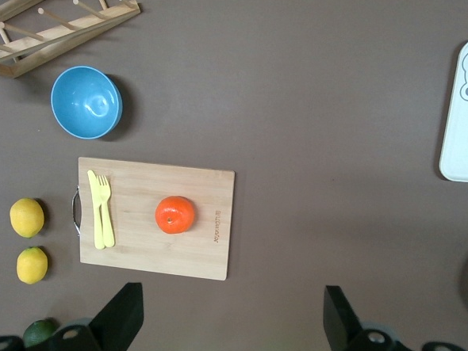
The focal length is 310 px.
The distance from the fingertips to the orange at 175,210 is 45 cm.
